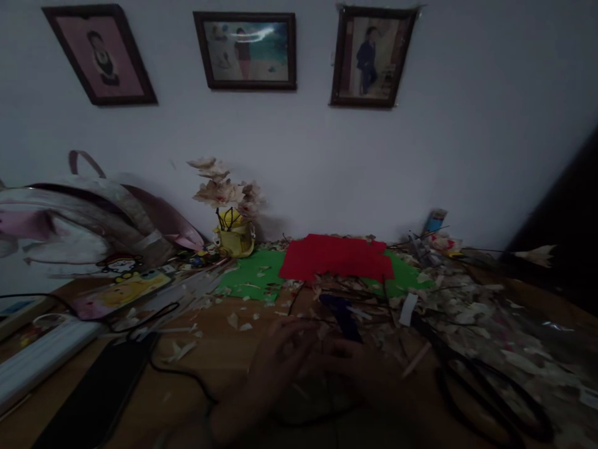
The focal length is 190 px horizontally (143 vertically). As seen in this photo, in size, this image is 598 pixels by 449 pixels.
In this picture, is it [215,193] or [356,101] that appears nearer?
[215,193]

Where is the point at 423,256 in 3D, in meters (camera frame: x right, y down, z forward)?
(0.370, 0.129, 0.570)

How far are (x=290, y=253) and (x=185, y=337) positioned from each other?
0.317 m

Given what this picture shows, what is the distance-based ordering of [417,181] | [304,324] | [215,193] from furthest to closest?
1. [417,181]
2. [215,193]
3. [304,324]

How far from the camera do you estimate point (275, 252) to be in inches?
24.21

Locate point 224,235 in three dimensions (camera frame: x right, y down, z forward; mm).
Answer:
(-214, 41, 570)

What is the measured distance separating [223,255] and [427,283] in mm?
548

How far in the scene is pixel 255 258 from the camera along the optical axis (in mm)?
590

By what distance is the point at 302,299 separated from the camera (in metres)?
0.441

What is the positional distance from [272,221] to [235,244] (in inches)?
6.35

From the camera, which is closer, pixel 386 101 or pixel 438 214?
pixel 386 101

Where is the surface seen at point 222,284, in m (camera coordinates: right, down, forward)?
(-0.187, 0.196, 0.484)

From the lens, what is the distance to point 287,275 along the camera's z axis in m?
0.510

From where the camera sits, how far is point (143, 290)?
0.450 m

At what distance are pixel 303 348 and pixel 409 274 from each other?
388 mm

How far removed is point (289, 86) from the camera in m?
0.447

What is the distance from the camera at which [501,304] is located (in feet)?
1.351

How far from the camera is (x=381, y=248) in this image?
59.2cm

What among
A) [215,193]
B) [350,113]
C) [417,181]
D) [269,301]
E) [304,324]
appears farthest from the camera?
[417,181]

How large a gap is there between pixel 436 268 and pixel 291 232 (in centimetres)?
46.4

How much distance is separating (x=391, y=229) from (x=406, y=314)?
0.380 m

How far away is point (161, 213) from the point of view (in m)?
0.651

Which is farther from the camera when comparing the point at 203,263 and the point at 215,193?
the point at 203,263
